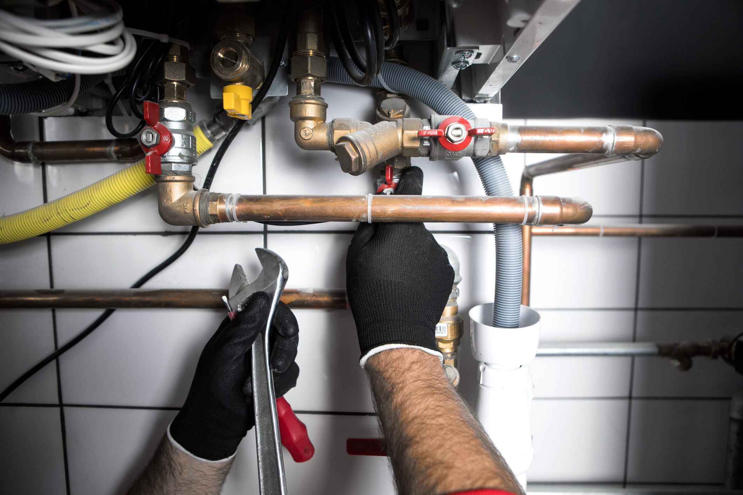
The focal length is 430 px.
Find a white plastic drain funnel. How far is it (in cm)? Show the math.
Location: (507, 383)
Endpoints: (490, 302), (524, 490)
Span in pixels = √((524 − 490)² + (490 − 302)²) = 191 px
Real span ≈ 18.2 cm
Distance = focal length × real span / span in pixels = 430 × 18.2 / 191 = 41.0 cm
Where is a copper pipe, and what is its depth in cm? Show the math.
Location: (397, 208)
Endpoints: (210, 208), (591, 211)
Span in pixels = √((591 − 210)² + (211 − 208)²) = 381 px
Real span ≈ 32.3 cm
Distance = focal length × real span / span in pixels = 430 × 32.3 / 381 = 36.5 cm
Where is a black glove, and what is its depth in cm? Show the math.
Location: (397, 281)
Endpoints: (391, 348), (408, 168)
Span in pixels = √((408 − 391)² + (348 − 168)²) = 181 px
Real span ≈ 16.5 cm
Distance = focal length × real span / span in pixels = 430 × 16.5 / 181 = 39.2 cm
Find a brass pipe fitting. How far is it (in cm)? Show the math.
Location: (450, 317)
Endpoints: (449, 364), (453, 250)
Span in pixels = √((453 − 449)² + (364 − 250)²) = 114 px
Real span ≈ 12.0 cm
Distance = focal length × real span / span in pixels = 430 × 12.0 / 114 = 45.3 cm
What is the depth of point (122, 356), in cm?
51.8
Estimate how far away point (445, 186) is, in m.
0.478
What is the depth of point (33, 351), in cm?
52.1
